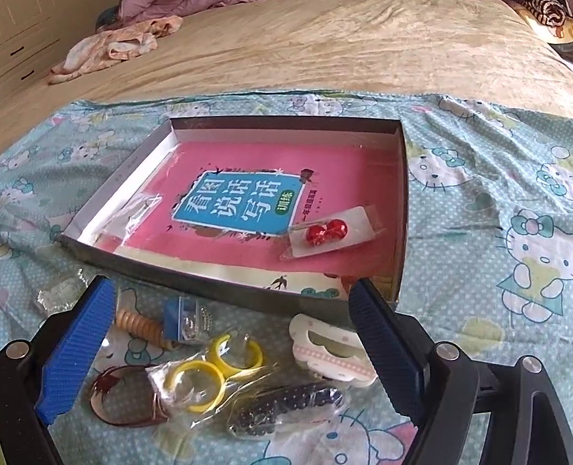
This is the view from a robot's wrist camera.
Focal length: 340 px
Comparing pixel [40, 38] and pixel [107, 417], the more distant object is pixel [40, 38].
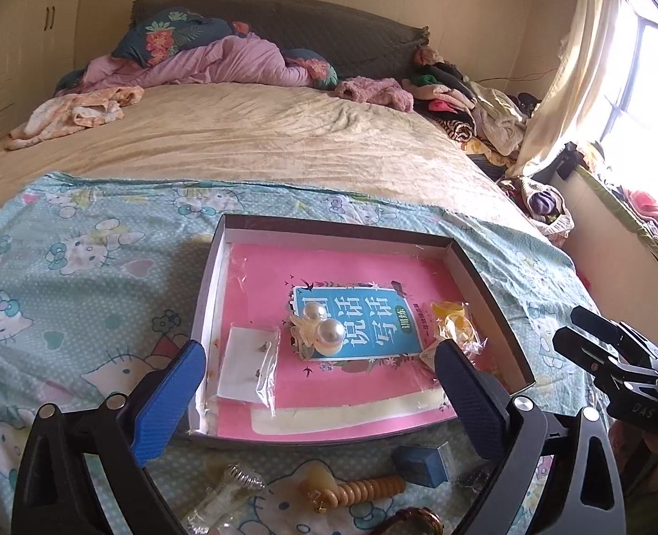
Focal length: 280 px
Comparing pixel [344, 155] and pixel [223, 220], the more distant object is pixel [344, 155].
